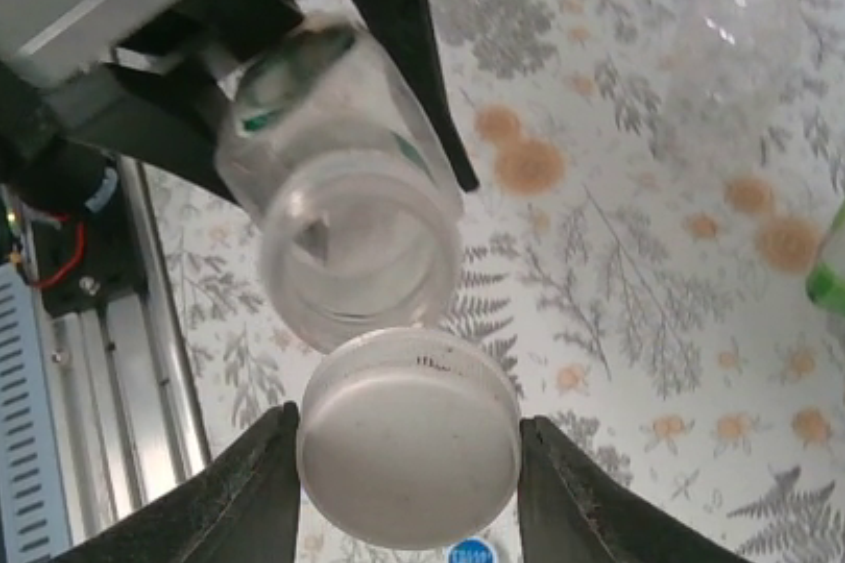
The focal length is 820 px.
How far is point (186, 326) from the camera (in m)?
0.539
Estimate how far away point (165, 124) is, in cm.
22.1
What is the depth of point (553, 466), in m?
0.116
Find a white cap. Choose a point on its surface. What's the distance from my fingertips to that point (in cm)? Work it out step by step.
Where the fingertips would meet: pixel (411, 432), depth ≈ 14.9 cm
White cap: pixel (407, 438), depth ≈ 13.7 cm
Forward = object depth - fingertip depth = 13.7 - 14.9 = -1.2 cm
Right of the fingertips ≈ -0.1 cm
Down from the fingertips ≈ 0.0 cm
Total distance = √(forward² + right² + down²) = √((-1.2)² + (-0.1)² + 0.0²) = 1.2 cm
